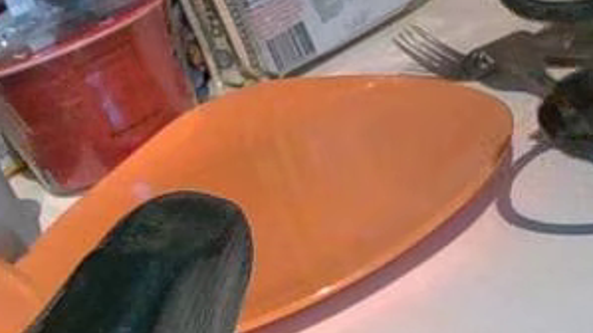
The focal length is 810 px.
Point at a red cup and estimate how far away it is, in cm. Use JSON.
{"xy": [78, 106], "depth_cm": 42.2}
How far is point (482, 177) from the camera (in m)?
0.291
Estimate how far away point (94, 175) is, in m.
0.444
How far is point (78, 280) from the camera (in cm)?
7.6
